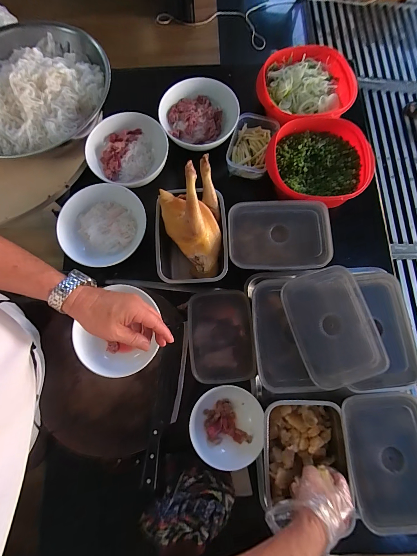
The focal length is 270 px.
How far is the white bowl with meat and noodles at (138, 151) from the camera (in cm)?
69.5
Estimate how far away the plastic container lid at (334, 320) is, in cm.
52.0
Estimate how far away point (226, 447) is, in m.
0.525
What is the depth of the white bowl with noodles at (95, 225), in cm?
65.0
